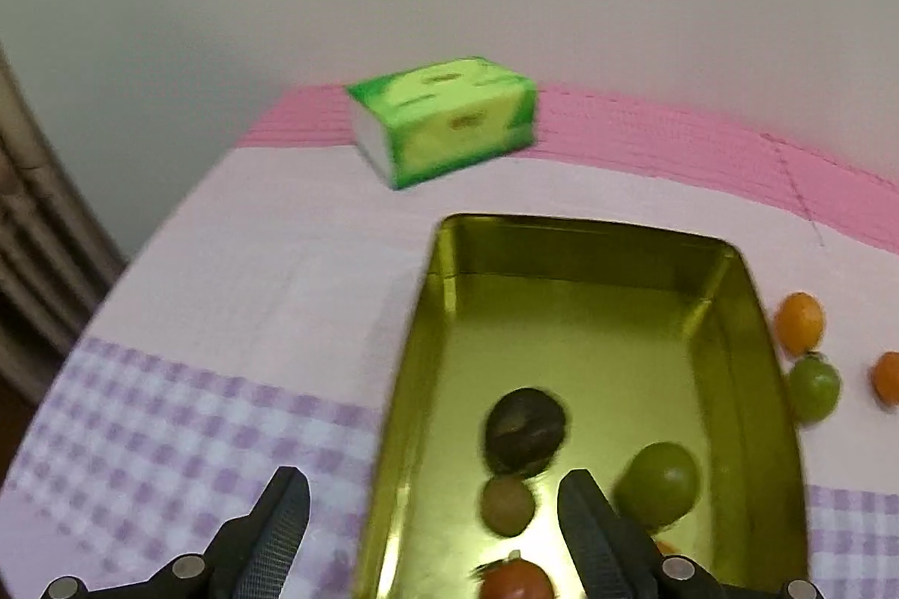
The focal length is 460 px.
<question>How far should the jaws open to grab the small brownish fruit at (507, 504)?</question>
<answer>2.4 cm</answer>
<question>Which lies at the greater depth: the green fruit at (660, 483) or the green tissue pack?</question>
<answer>the green tissue pack</answer>
<question>So how far away from us is the red tomato in this picture?</question>
<answer>15.3 cm</answer>
<question>between the gold metal tin and the small brownish fruit at (507, 504) which is further from camera</question>
<answer>the gold metal tin</answer>
<question>Report the point-to-point distance between the dark wrinkled fruit at (525, 429) and the green fruit at (660, 483).</question>
<answer>6.2 cm</answer>
